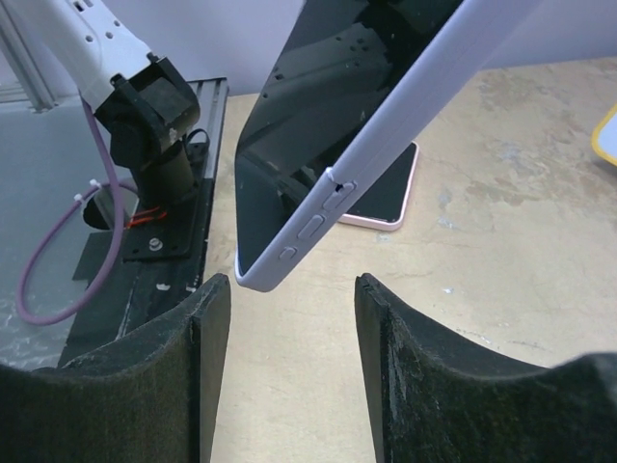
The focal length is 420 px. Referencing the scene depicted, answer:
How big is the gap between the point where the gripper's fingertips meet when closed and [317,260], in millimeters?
262

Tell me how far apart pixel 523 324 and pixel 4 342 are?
44.7 centimetres

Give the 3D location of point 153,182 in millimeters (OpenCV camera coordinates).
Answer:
(-163, -51, 435)

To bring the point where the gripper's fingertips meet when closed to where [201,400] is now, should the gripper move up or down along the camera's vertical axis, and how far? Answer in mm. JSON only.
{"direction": "down", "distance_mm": 24}

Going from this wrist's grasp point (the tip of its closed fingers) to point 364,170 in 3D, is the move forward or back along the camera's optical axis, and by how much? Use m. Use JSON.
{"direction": "back", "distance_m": 0.054}

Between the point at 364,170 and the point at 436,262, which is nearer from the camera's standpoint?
the point at 364,170

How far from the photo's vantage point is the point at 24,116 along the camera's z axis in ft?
2.13

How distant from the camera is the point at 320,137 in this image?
0.362 ft

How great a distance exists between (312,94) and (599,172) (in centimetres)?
47.9

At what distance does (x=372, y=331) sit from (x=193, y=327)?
4.8 centimetres

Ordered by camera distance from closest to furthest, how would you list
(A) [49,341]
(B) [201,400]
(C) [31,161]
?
(B) [201,400] → (A) [49,341] → (C) [31,161]

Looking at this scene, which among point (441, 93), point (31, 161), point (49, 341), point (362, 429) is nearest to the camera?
point (441, 93)

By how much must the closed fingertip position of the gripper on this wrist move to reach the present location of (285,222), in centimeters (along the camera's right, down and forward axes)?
(-0.1, -2.0, -3.2)

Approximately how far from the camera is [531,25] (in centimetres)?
64.9

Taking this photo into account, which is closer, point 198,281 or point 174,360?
point 174,360

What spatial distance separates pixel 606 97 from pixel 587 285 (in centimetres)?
35.2

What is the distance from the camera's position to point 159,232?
0.44 m

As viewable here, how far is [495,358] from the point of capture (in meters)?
0.07

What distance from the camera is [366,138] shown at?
88mm

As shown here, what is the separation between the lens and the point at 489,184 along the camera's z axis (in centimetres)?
47.0

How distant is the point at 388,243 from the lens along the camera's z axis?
42.0cm

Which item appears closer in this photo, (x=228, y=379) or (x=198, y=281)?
(x=228, y=379)

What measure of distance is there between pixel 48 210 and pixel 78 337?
0.657 feet

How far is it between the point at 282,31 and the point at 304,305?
45.3cm

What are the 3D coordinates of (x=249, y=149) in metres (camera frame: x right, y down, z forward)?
(-0.022, -0.030, 0.156)

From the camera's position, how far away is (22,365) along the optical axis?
34.2 cm

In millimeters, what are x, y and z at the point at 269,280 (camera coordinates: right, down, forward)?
(-13, 16, 135)
